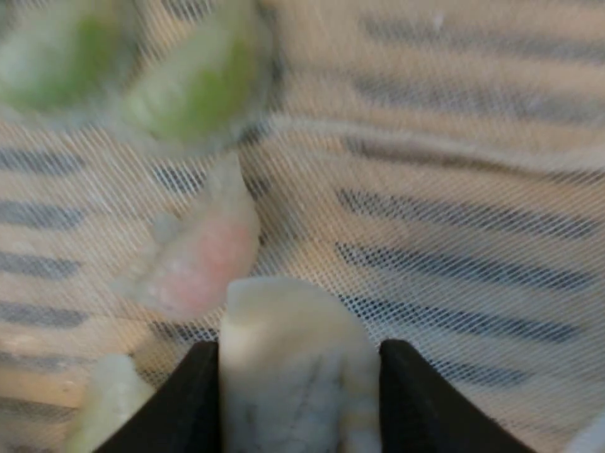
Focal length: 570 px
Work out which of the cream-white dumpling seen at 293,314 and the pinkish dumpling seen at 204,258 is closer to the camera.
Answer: the cream-white dumpling
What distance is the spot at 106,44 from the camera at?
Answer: 5.6 inches
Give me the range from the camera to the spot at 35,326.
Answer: 6.3 inches
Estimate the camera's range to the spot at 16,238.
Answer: 6.2 inches
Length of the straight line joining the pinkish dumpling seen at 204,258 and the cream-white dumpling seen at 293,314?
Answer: 1.9 inches
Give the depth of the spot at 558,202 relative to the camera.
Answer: 5.9 inches
